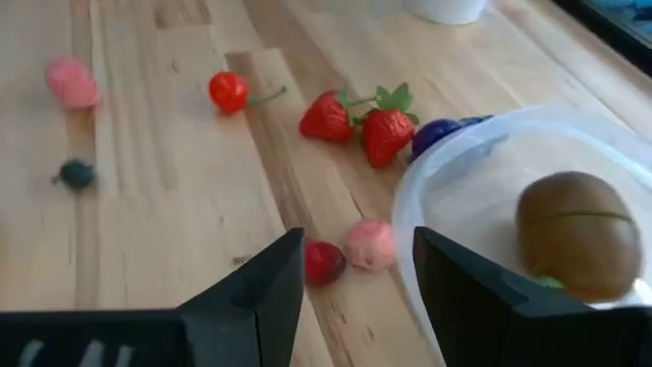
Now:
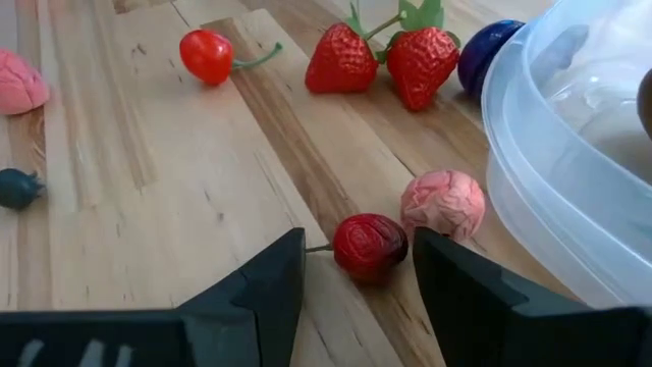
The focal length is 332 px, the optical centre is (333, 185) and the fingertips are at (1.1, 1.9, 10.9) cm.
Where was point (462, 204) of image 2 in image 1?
[379, 246]
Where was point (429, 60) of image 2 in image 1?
[390, 135]
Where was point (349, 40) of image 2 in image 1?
[336, 108]
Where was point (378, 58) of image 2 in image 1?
[354, 123]
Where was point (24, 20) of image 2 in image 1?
[79, 21]
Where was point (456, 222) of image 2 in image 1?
[376, 257]
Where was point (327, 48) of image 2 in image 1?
[319, 108]
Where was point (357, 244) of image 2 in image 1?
[314, 260]
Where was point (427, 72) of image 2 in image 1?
[387, 143]
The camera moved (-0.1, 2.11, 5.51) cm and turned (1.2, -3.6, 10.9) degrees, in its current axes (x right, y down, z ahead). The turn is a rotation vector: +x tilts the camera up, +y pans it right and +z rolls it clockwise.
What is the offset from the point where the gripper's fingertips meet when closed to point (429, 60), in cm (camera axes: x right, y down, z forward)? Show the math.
Same point in image 1: (390, 135)
Lens distortion: small
Corrected for the turn = (390, 135) rotated by (-1.2, 3.6, -10.9) degrees = (401, 130)
Shift in y = 130 - 60 = 70 px
Pixels from centre = 130 - 185 = -55 px
Depth = (focal length * move down - pixels from centre * move ahead) / shift = (332 * 2.11 - (-55) * 5.51) / 70 = (700.52 - (-303.05)) / 70 = 1003.57 / 70 = 14.3 cm
Right of the camera = (x - centre x) * depth / focal length = (429 - 333) * 14.3 / 332 = 4.1 cm
Down from the camera = (y - centre y) * depth / focal length = (60 - 185) * 14.3 / 332 = -5.4 cm
From the fingertips = (right, down, depth) - fingertips = (4.1, -5.4, 14.3) - (1.1, 1.9, 10.9) = (3.0, -7.3, 3.4) cm
Would the fingertips close on that exact spot? no
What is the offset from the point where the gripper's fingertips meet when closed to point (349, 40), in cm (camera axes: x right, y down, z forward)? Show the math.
Same point in image 1: (336, 108)
Lens distortion: small
Corrected for the turn = (336, 108) rotated by (-1.2, 3.6, -10.9) degrees = (343, 114)
Shift in y = 114 - 40 = 74 px
Pixels from centre = 114 - 185 = -71 px
Depth = (focal length * move down - pixels from centre * move ahead) / shift = (332 * 2.11 - (-71) * 5.51) / 74 = (700.52 - (-391.21)) / 74 = 1091.73 / 74 = 14.8 cm
Right of the camera = (x - centre x) * depth / focal length = (349 - 333) * 14.8 / 332 = 0.7 cm
Down from the camera = (y - centre y) * depth / focal length = (40 - 185) * 14.8 / 332 = -6.5 cm
From the fingertips = (right, down, depth) - fingertips = (0.7, -6.5, 14.8) - (1.1, 1.9, 10.9) = (-0.4, -8.4, 3.9) cm
Would the fingertips close on that exact spot? no
